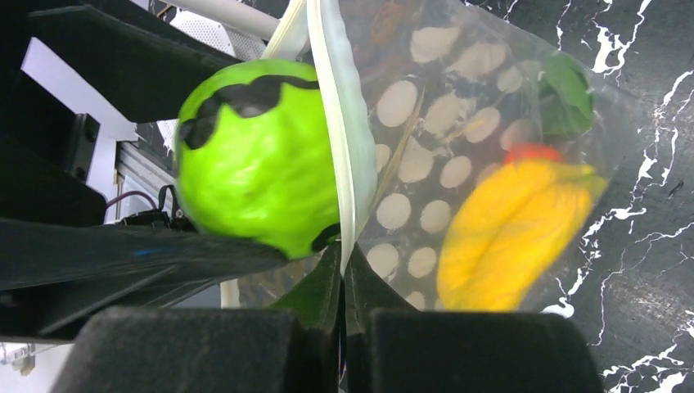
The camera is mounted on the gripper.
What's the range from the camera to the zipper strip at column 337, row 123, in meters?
Depth: 0.110 meters.
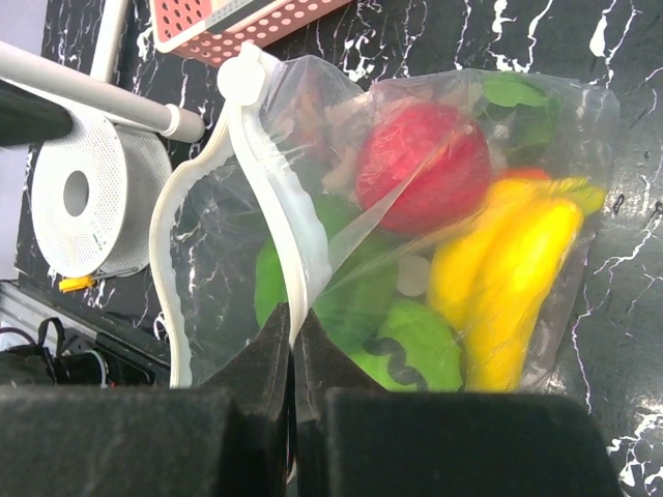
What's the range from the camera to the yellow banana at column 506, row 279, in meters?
Depth: 0.255 meters.
